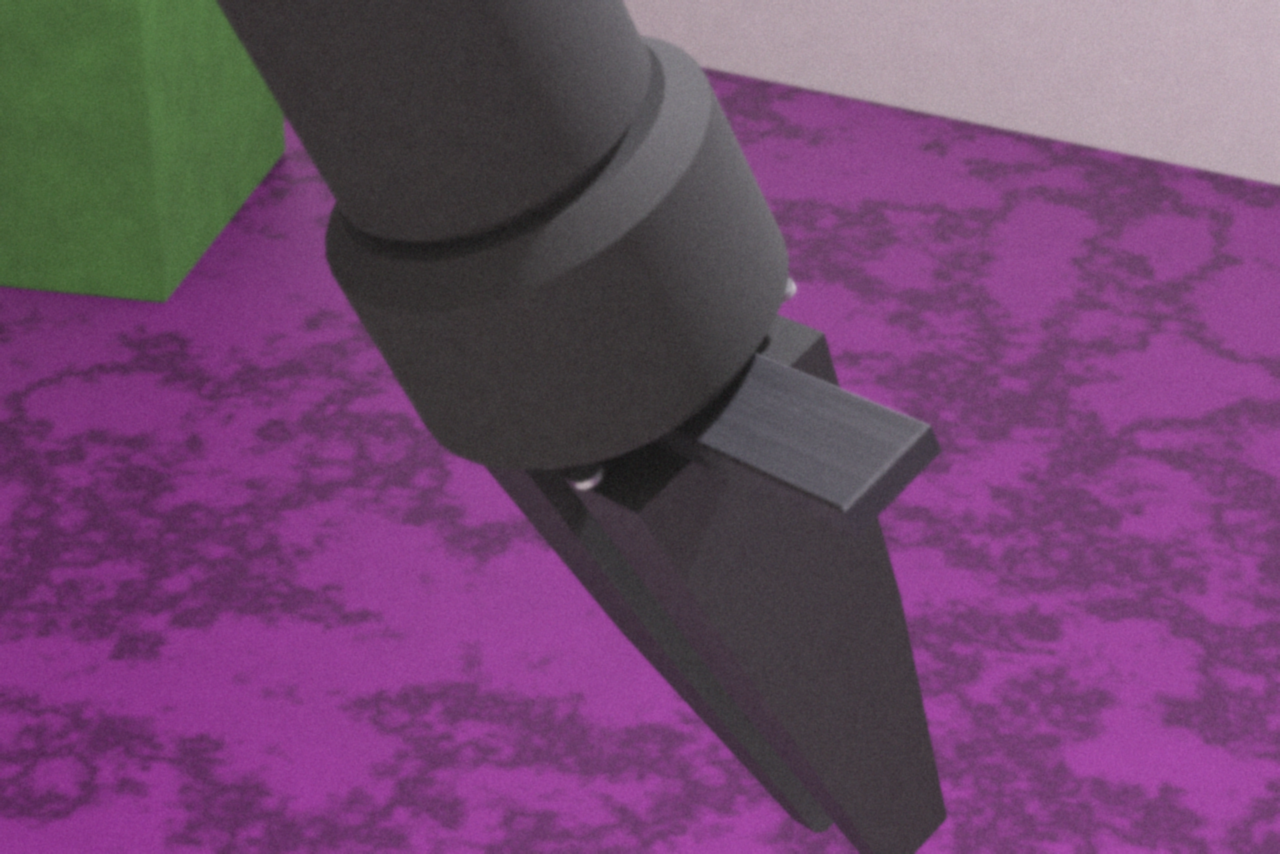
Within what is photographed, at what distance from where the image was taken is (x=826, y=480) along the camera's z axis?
1.235 feet

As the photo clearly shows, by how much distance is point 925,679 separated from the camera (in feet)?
8.10

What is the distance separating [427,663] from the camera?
248.6 centimetres

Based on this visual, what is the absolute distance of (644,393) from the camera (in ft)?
1.27

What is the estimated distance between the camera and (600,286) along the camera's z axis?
37.5 cm

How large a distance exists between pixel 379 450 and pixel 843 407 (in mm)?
2454

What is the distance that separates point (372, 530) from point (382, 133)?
2337 millimetres

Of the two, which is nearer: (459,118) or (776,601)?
(459,118)

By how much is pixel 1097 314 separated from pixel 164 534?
3.584ft

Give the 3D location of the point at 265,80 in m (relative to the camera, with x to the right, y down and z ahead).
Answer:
(-0.051, -0.047, 0.373)

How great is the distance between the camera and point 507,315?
37.5 centimetres

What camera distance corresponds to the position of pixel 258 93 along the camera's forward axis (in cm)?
334.9

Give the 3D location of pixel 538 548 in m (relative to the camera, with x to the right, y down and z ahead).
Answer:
(-0.098, 0.118, 2.658)

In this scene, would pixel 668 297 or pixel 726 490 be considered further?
pixel 726 490

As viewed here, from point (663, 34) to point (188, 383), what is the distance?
107.2cm

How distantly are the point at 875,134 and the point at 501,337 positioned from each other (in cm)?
320.1

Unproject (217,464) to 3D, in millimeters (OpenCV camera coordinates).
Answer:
(-430, 38, 2795)

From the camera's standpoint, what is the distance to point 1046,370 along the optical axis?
298.2cm

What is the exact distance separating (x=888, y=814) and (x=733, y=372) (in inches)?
4.29

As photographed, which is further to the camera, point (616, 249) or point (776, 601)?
point (776, 601)

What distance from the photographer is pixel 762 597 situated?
422 millimetres
